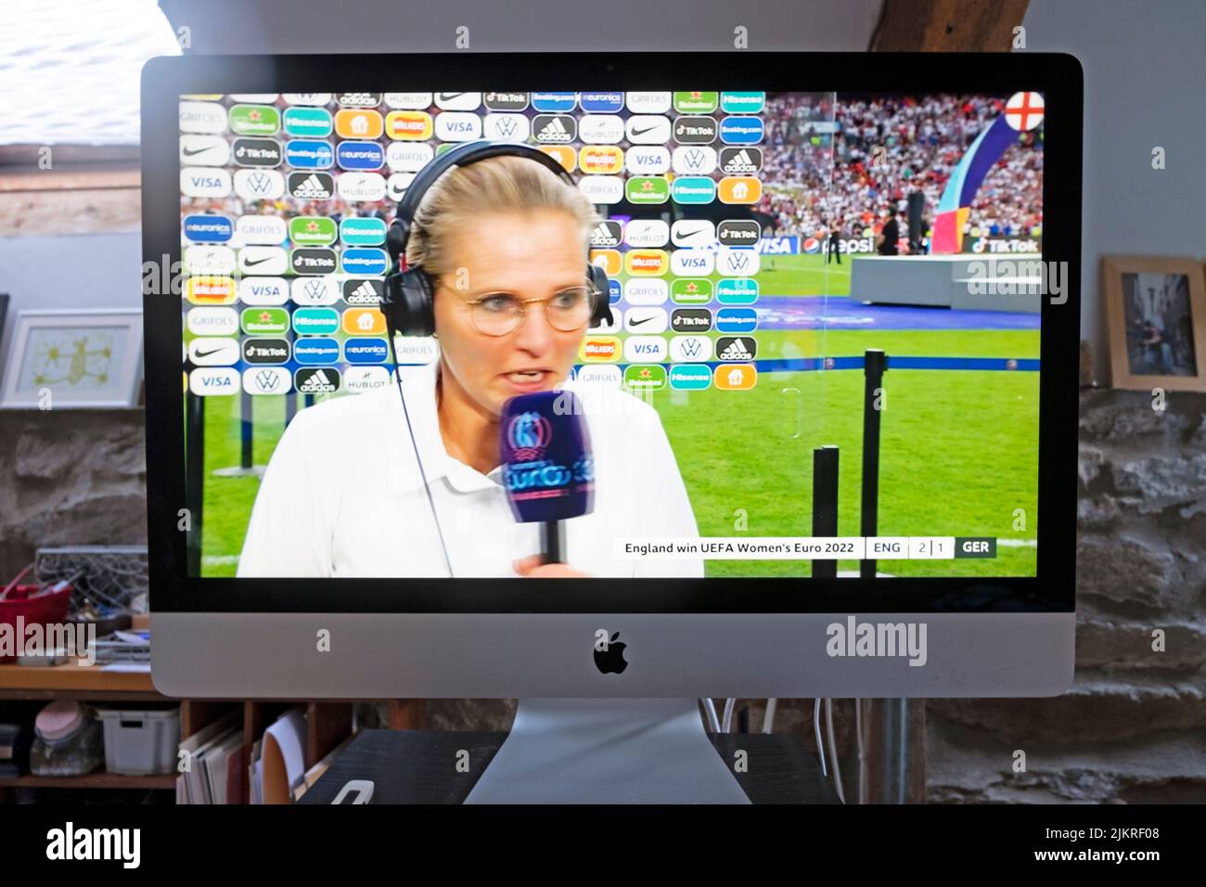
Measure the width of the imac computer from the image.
63.7 centimeters.
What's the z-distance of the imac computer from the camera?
87.3 centimeters.
